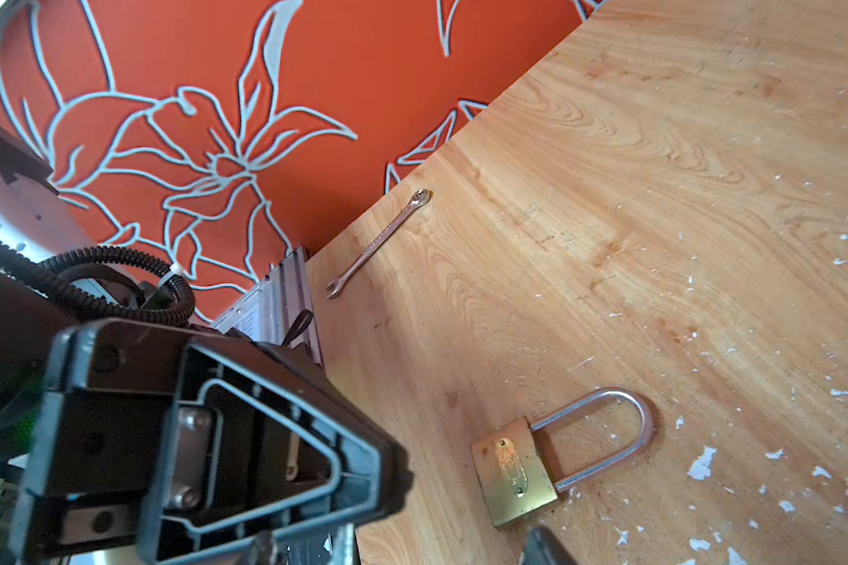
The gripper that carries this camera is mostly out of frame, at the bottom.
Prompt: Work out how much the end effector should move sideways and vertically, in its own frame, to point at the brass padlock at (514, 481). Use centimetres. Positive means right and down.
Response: +7.5, +14.1

